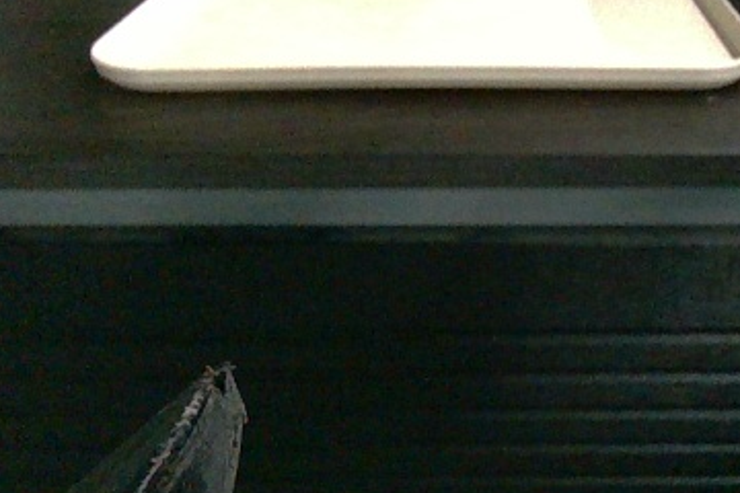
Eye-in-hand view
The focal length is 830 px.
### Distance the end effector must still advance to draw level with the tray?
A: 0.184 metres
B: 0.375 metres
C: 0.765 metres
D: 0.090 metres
B

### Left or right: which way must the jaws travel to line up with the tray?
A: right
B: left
B

